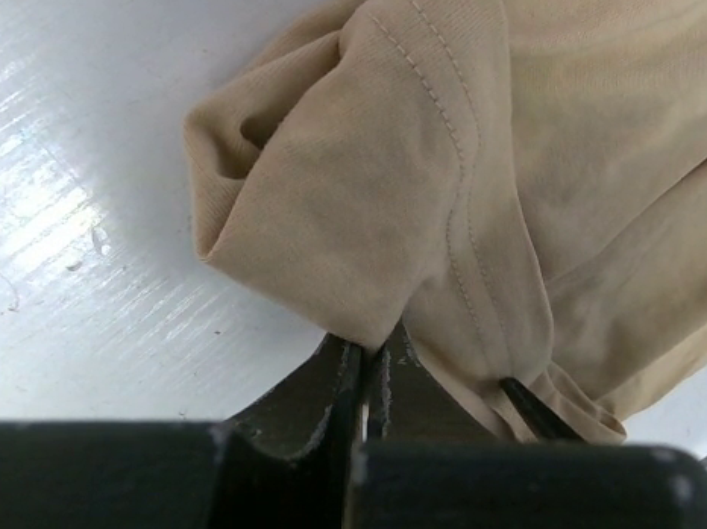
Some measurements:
**Question:** In this image, which is closer: point column 64, row 276 or point column 419, row 43?
**Answer:** point column 419, row 43

**Question:** Is point column 254, row 114 at a shallower depth than point column 651, row 287?
**Answer:** Yes

**Question:** What's the depth to point column 657, row 326? Use cm. Leave out the unit.
**Answer:** 21.4

**Question:** Of point column 333, row 338 and point column 158, row 259, which lies nearer to the camera?
**Answer:** point column 333, row 338

**Question:** So how far is point column 64, row 276 from point column 657, row 326? Use cm. Leave out the unit.
**Answer:** 19.5

